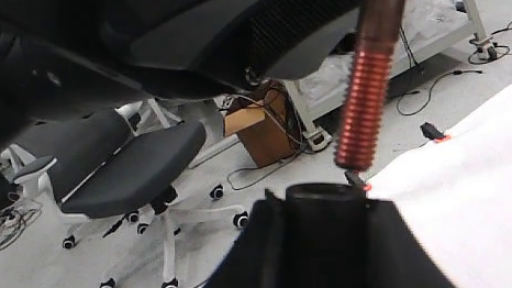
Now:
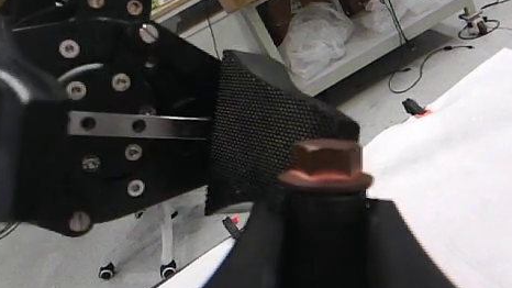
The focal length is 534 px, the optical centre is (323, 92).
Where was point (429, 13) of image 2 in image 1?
[439, 37]
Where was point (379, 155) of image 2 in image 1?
[398, 179]
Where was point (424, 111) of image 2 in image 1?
[443, 136]
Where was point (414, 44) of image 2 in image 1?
[424, 67]
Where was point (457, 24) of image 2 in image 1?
[467, 49]
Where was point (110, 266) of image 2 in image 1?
[111, 282]
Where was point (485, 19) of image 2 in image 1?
[495, 44]
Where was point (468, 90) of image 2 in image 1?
[489, 116]
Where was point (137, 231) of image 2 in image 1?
[140, 247]
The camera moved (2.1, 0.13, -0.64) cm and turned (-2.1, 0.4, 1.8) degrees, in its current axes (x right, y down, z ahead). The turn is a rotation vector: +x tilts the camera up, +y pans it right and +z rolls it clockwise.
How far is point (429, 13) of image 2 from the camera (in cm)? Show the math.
Match in image 1: (439, 37)
Lens distortion: small
Corrected for the turn = (439, 37) rotated by (2.1, -0.4, -1.8) degrees = (434, 14)
Disparity in x = 434 − 429 = 5 px, too small to triangulate
Depth ≈ 254.6 cm
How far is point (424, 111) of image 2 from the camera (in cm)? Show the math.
Match in image 1: (443, 136)
Lens distortion: small
Corrected for the turn = (443, 136) rotated by (2.1, -0.4, -1.8) degrees = (440, 113)
Disparity in x = 440 − 424 = 16 px
Pixels from centre = 440 − 323 = 117 px
Depth = (focal length × move right − pixels from centre × move ahead) ÷ disparity = (534 × 2.1 − 117 × (-0.64)) ÷ 16 = (1121.4 − (-74.88)) ÷ 16 = 1196.28 ÷ 16 = 74.8 cm
